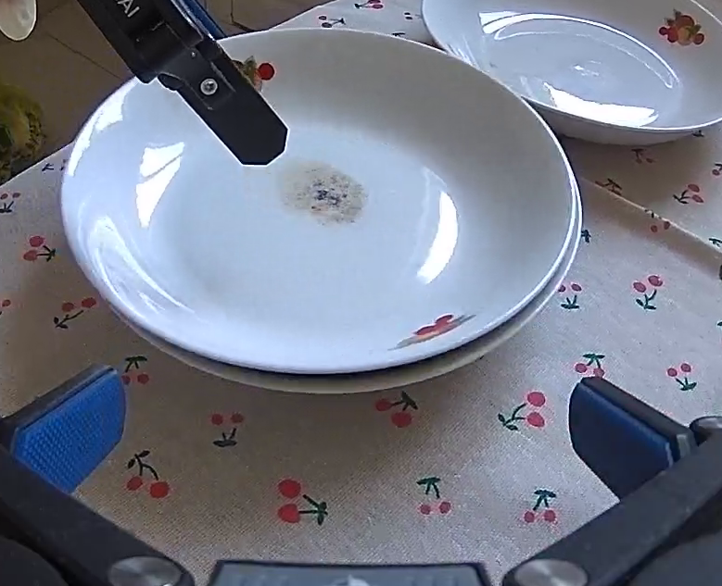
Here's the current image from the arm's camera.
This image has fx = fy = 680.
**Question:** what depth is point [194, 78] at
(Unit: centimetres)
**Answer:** about 18.9cm

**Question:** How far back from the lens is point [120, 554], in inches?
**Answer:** about 2.5in

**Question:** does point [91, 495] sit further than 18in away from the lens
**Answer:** no

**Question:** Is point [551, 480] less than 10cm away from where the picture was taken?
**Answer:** no

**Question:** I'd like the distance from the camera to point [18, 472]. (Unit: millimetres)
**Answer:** about 75mm

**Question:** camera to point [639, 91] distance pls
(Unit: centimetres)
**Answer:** about 34.6cm

